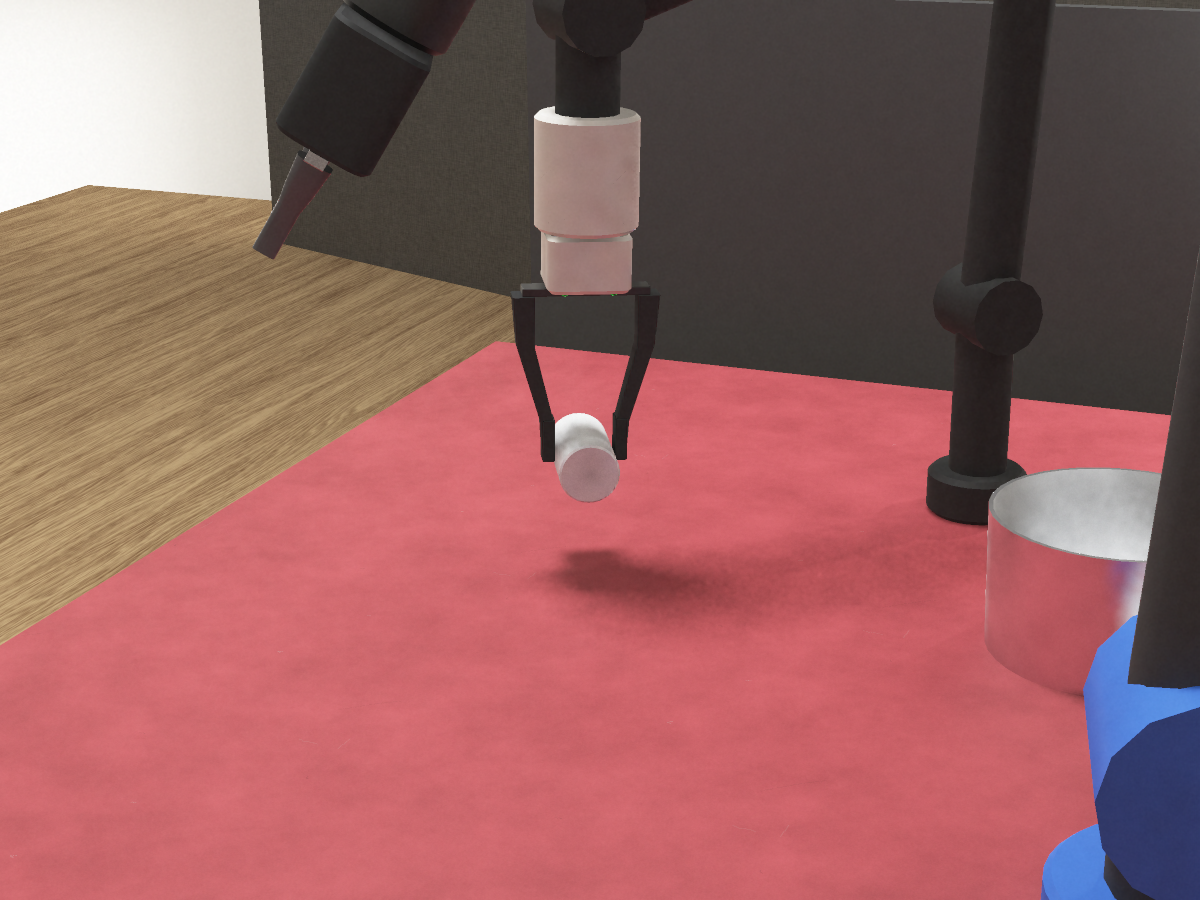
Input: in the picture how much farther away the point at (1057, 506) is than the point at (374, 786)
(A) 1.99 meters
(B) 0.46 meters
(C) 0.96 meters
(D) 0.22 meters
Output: D
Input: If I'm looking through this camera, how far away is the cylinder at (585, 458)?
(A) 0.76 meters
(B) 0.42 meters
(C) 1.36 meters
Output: C
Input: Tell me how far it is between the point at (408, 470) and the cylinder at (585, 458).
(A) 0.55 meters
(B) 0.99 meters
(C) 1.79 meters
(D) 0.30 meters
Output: D
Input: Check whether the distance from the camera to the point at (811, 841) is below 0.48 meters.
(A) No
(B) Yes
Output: A
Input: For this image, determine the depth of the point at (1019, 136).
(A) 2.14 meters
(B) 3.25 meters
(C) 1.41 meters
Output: C
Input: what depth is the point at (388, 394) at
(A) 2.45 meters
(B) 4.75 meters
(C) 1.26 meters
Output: B
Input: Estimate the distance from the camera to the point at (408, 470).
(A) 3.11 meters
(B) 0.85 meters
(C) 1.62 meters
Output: C
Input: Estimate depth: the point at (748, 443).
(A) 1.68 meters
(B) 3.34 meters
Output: A
